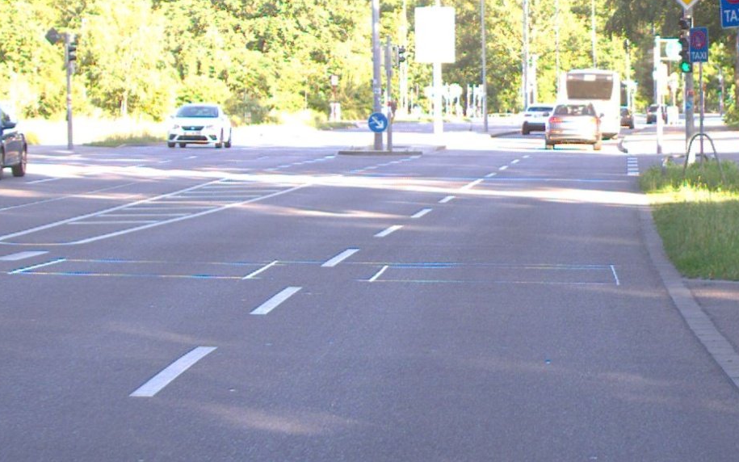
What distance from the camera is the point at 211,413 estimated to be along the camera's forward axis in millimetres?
13643

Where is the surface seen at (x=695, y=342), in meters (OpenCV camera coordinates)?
(2.13, 0.72, 18.03)

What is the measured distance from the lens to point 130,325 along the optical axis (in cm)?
1877

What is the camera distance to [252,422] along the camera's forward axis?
1330 centimetres

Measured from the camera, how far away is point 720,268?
25499 mm

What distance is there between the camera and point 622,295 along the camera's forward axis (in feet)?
74.2

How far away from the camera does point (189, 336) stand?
18168 millimetres

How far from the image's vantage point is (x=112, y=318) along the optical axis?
63.8ft

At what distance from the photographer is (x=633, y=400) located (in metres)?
14.6

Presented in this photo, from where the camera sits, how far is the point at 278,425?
43.5 feet
